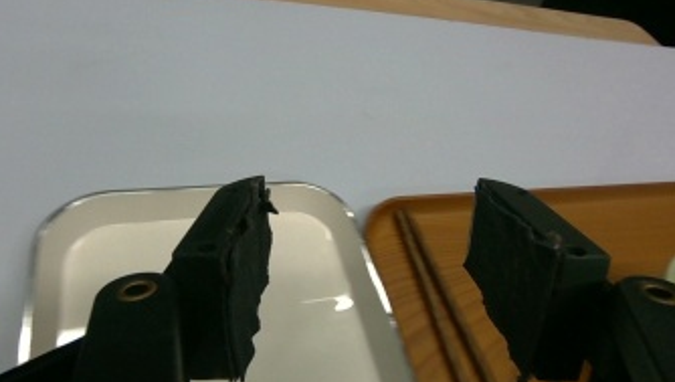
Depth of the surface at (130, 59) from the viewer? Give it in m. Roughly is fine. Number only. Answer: 0.29
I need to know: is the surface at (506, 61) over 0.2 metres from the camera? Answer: Yes
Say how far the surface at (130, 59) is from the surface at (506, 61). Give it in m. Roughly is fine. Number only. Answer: 0.34
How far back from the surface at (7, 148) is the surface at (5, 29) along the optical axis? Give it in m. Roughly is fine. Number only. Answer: 0.05
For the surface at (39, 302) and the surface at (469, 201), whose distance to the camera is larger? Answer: surface at (469, 201)
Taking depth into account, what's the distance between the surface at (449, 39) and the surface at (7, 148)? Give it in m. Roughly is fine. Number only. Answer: 0.37
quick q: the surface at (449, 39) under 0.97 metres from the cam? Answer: Yes
